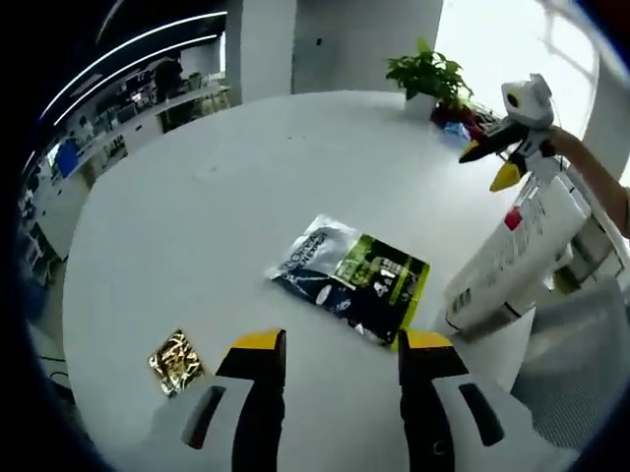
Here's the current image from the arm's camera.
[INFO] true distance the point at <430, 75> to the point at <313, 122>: 51.9 centimeters.
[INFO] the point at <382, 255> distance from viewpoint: 24.5 centimeters.
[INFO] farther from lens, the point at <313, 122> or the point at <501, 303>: The point at <313, 122>.
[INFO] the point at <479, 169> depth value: 48.3 centimeters.
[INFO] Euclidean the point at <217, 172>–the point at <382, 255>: 34.0 centimeters.
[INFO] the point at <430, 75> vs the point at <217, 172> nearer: The point at <217, 172>.
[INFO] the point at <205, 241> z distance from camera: 23.9 centimeters.
